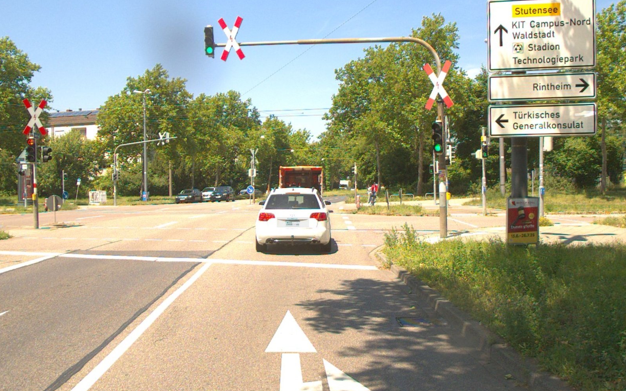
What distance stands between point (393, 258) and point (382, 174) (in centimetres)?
6562

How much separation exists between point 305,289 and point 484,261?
321 centimetres

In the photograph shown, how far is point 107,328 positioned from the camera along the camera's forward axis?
268 inches

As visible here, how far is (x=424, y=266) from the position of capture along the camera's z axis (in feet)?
35.6

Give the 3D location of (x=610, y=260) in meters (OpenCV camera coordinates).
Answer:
(5.32, 1.11, 11.58)

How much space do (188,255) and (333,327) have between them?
297 inches

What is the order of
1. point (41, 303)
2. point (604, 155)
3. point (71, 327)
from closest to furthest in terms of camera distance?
1. point (71, 327)
2. point (41, 303)
3. point (604, 155)

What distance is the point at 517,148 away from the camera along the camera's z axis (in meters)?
62.7

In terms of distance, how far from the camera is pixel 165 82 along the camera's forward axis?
6803cm

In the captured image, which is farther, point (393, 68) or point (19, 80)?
point (19, 80)

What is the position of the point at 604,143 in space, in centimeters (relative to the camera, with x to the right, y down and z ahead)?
(2162, -368, 4768)

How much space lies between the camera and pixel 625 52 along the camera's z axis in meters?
45.6

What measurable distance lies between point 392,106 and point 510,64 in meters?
44.8

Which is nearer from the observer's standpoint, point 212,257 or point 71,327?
point 71,327

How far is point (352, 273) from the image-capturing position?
36.7 feet

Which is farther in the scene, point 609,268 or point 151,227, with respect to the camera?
point 151,227

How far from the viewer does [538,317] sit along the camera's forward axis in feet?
22.1

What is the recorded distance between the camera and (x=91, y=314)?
7554 mm

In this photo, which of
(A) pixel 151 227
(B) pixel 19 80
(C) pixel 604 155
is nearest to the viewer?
(A) pixel 151 227

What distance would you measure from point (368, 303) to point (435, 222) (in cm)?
1473

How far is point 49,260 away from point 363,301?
24.6ft

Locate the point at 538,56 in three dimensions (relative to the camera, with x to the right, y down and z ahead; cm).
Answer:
(437, -257, 1239)

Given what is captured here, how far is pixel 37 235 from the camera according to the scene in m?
19.8
